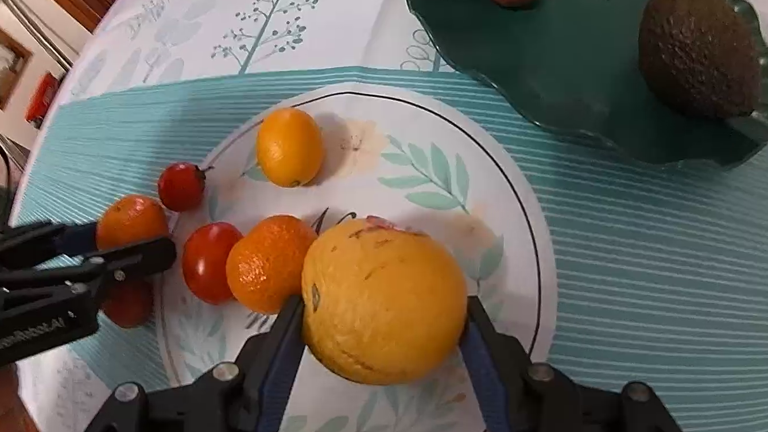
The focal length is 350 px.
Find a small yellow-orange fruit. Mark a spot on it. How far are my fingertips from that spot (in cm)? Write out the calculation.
Where the fingertips would meet: at (384, 308), depth: about 12.9 cm
Small yellow-orange fruit: at (289, 147), depth: about 14.3 cm
Ahead = object depth - fingertip depth = 14.3 - 12.9 = 1.4 cm
Right of the fingertips: about -4.0 cm
Down from the fingertips: about -6.4 cm
Total distance = sqrt(ahead^2 + right^2 + down^2) = sqrt(1.4^2 + (-4.0)^2 + (-6.4)^2) = 7.7 cm
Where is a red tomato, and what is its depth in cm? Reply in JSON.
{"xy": [209, 261], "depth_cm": 13.7}
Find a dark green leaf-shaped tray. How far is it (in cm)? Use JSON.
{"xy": [570, 58], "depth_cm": 14.3}
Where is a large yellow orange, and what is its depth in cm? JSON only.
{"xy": [383, 301], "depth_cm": 9.3}
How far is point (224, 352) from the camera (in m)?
0.148
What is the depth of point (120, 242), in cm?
14.3
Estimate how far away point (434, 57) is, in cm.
16.8
